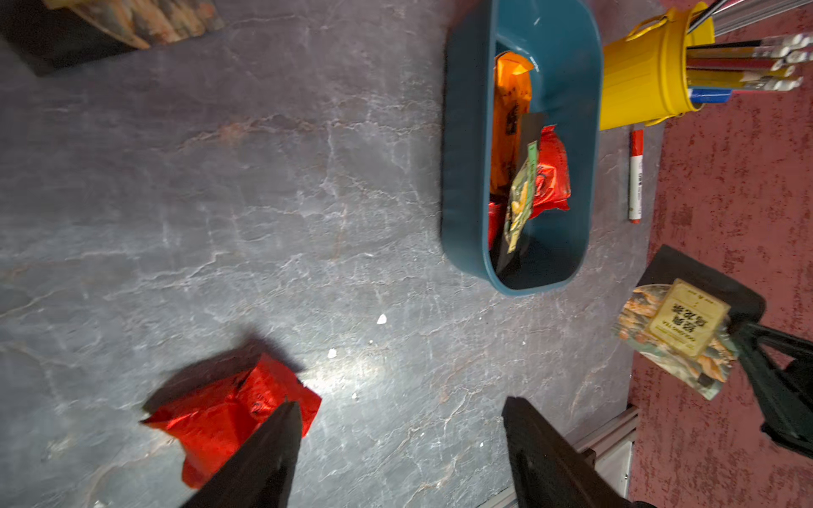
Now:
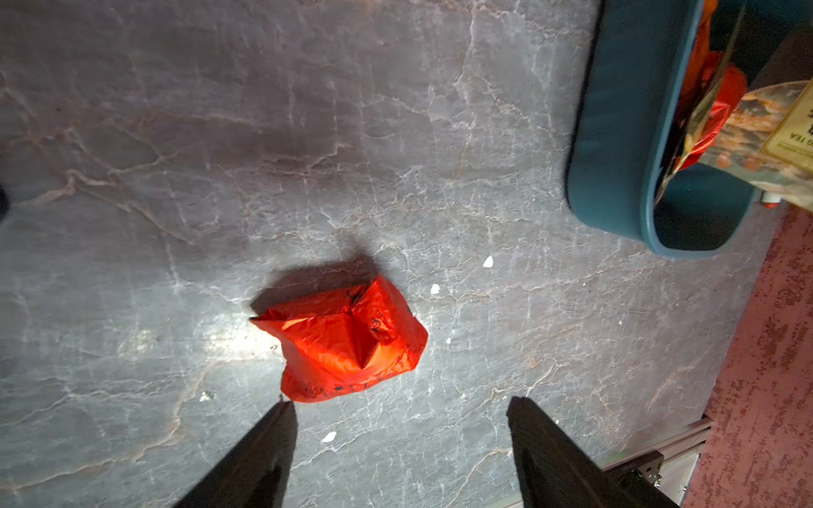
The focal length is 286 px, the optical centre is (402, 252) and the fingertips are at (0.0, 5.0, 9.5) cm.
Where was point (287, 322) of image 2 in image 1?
[172, 421]
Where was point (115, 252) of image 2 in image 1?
out of view
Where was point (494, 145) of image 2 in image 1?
[368, 224]
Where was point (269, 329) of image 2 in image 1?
[158, 428]
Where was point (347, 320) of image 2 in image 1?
[231, 407]
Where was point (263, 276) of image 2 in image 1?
[152, 379]
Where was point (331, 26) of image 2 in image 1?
[196, 163]
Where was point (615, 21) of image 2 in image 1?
[452, 119]
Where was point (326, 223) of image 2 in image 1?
[212, 320]
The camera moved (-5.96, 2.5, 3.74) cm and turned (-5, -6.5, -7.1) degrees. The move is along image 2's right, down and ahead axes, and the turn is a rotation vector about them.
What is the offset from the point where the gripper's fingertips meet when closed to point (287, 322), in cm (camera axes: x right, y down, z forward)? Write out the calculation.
In image 1: (172, 421)
Lens distortion: small
Corrected for the turn = (172, 421) rotated by (5, 6.5, 7.1) degrees = (214, 353)
Shift in x = 214 − 287 = -73 px
Pixels from centre = 214 − 402 = -188 px
Depth = (focal length × move right − pixels from centre × move ahead) / shift = (286 × (-5.96) − (-188) × 3.74) / (-73) = (-1704.56 − (-703.12)) / (-73) = -1001.44 / (-73) = 13.7 cm
Right of the camera ≈ -5.5 cm
Down from the camera ≈ 3.2 cm
From the fingertips = (right, down, depth) − fingertips = (-5.5, 3.2, 13.7) − (0.0, 5.0, 9.5) = (-5.5, -1.8, 4.2) cm
Is that point where the fingertips would close? no
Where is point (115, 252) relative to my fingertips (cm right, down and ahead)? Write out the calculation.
In image 1: out of view, so can't triangulate
Estimated depth ≈ 12.3 cm
Right of the camera = (x − centre x) × depth / focal length = (115 − 402) × 12.3 / 286 = -12.3 cm
Down from the camera = (y − centre y) × depth / focal length = (252 − 252) × 12.3 / 286 = 0.0 cm
From the fingertips = (right, down, depth) − fingertips = (-12.3, 0.0, 12.3) − (0.0, 5.0, 9.5) = (-12.3, -5.0, 2.8) cm
Is that point where the fingertips would close? no
